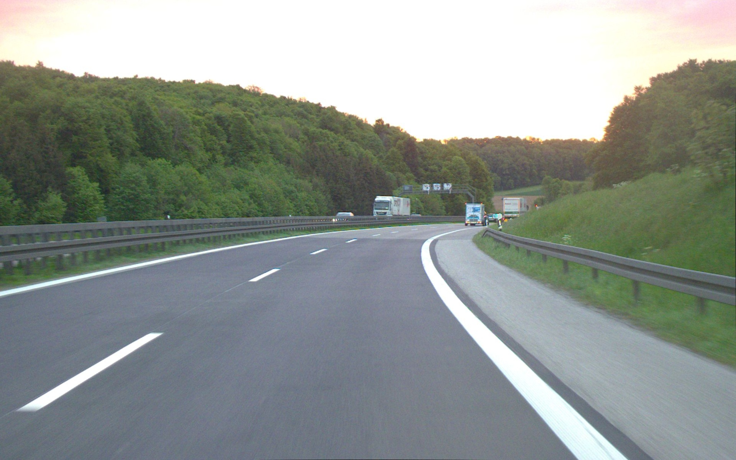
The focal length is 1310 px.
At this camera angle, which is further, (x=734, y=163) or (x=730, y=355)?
(x=734, y=163)

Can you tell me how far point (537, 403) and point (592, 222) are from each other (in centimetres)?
4175

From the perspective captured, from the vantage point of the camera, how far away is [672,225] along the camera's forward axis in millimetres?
35184

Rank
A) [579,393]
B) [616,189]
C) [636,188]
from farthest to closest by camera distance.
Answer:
[616,189] → [636,188] → [579,393]

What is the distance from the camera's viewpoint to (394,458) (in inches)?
320

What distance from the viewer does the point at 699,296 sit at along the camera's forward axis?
1608cm

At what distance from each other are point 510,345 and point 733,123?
69.7 feet

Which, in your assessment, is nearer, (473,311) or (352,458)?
(352,458)

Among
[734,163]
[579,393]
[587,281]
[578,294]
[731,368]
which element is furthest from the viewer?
[734,163]

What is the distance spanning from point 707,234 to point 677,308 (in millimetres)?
13728

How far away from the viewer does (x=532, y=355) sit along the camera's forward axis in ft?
45.5

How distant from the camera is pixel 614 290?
72.7 ft

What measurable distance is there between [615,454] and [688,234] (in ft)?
86.1

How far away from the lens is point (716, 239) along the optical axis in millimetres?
29934

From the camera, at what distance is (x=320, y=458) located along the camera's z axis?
26.6 feet

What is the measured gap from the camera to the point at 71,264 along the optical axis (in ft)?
105

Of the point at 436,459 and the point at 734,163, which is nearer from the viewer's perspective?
the point at 436,459

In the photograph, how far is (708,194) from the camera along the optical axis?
3609cm

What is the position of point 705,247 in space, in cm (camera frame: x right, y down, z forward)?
(763, 50, 2945)

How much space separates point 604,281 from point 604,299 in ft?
5.76

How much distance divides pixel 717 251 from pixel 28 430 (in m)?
21.1

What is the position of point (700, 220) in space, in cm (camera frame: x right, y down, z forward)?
(858, -11, 3363)

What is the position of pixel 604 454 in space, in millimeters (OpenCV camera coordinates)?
(1502, 1433, 8267)
